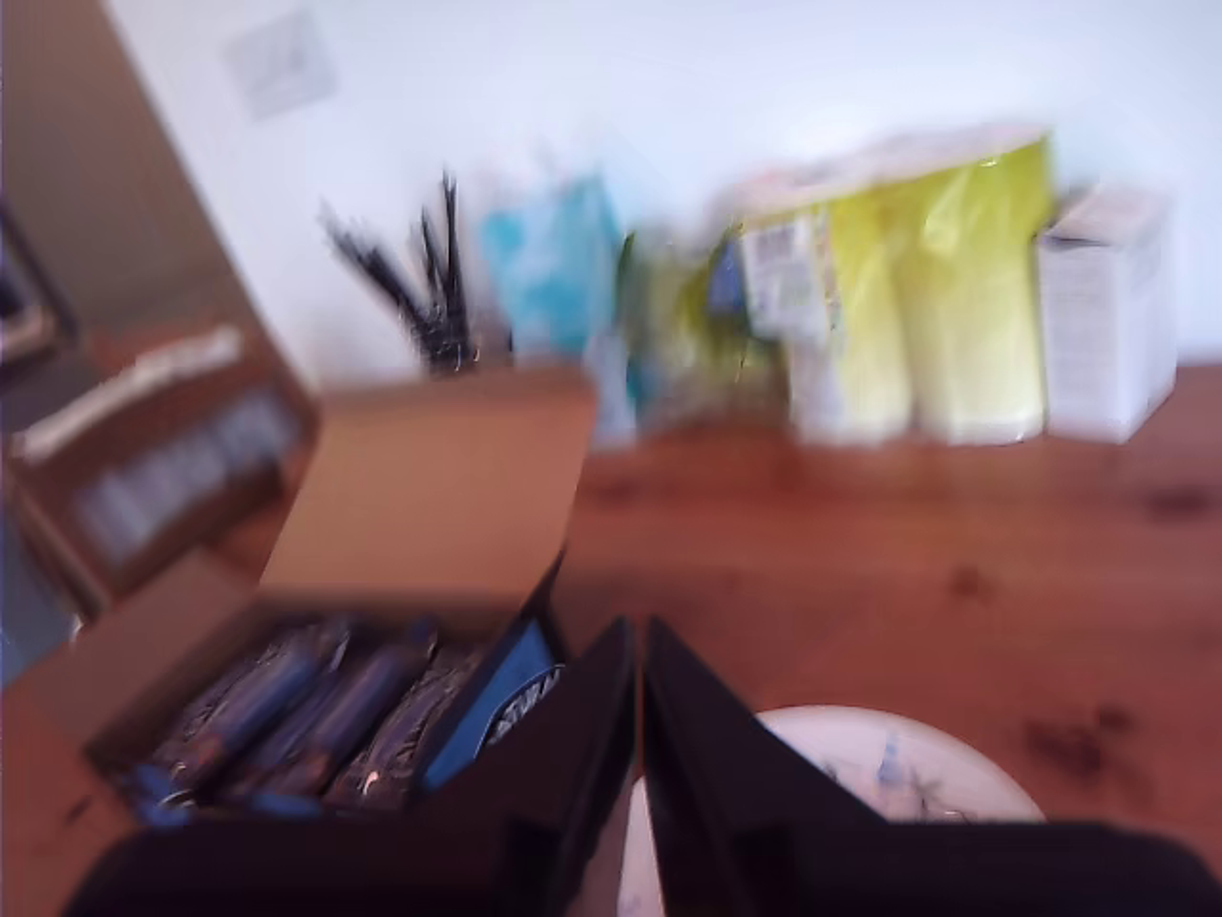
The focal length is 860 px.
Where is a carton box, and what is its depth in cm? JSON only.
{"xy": [1104, 266], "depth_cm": 57.0}
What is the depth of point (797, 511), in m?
0.648
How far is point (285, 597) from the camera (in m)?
0.573
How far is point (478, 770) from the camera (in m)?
0.086
